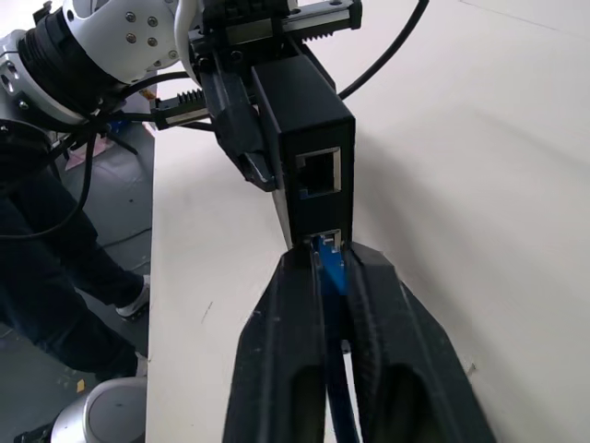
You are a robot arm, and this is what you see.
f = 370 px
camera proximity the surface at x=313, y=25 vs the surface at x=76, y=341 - The surface at x=313, y=25.
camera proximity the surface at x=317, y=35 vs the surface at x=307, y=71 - The surface at x=307, y=71.
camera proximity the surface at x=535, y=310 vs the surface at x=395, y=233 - The surface at x=535, y=310.
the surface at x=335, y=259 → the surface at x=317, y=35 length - 99 millimetres.
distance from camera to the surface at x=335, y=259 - 91 millimetres.
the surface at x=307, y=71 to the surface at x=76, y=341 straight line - 1000 millimetres.
